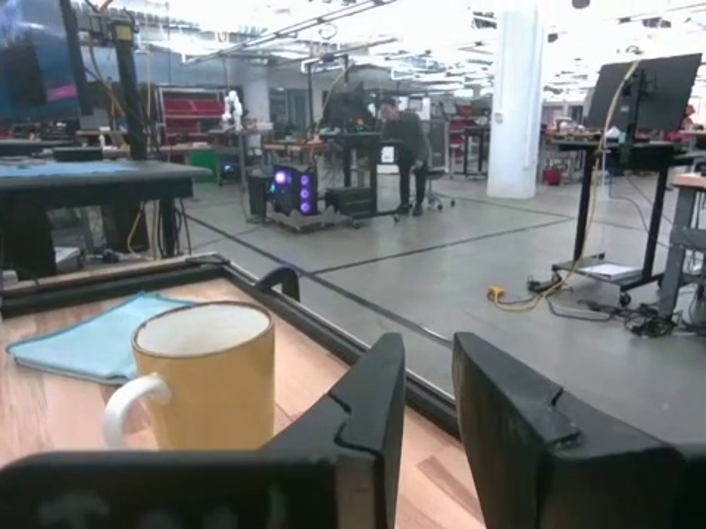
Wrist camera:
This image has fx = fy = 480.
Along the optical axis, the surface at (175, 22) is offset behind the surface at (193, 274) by 4.21 metres.
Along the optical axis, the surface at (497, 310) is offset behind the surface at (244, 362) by 2.48 metres.
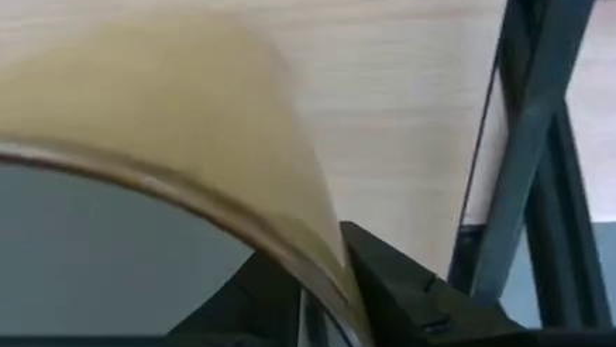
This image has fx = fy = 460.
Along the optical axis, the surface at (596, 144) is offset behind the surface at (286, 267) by 0.29 metres.
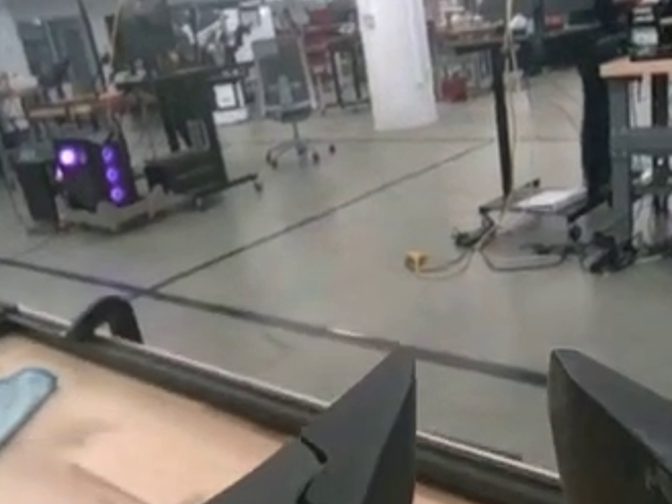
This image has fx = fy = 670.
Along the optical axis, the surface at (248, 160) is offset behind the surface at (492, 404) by 3.52 metres.
